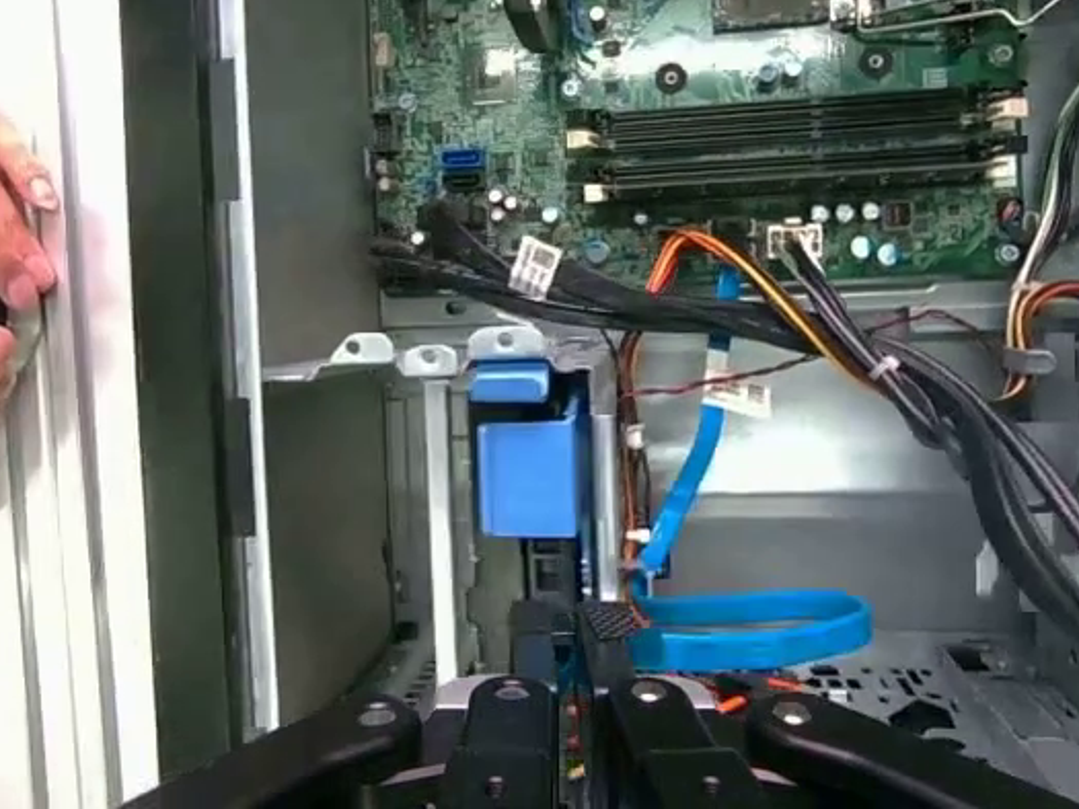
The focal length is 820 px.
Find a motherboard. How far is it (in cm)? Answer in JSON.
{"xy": [629, 48], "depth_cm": 31.7}
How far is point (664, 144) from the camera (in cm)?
30.7
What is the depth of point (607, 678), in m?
0.12
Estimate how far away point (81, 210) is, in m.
0.38
